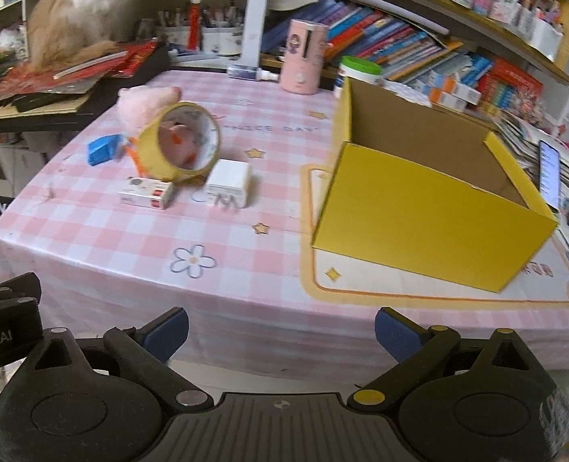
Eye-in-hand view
Operator: How far away does the surface at (44,204) sit from the point where this was shot? In m, please. Just the number.
Robot: 0.278
Operator: Report the depth value at the surface at (119,152). In m, please. Just the number.
Robot: 0.365
Operator: I'm wondering how far the surface at (43,171) is from the surface at (157,36). In m, please. Just the number.
Robot: 0.663
Operator: Can you tell if the surface at (157,36) is closer to the camera than the surface at (451,297)?
Robot: No.
Operator: Estimate the camera's range to the surface at (43,171). In m, please. Just the number.
Robot: 0.318
Operator: 0.1 m — is the surface at (52,341) closer than that to the camera?
Robot: Yes.
Operator: From the camera, how far is the surface at (265,373)? In m, please. Just the number.
Robot: 0.345
Operator: How long would a straight line from the surface at (52,341) to the surface at (44,204) be? In m, please. Just the number.
Robot: 0.312
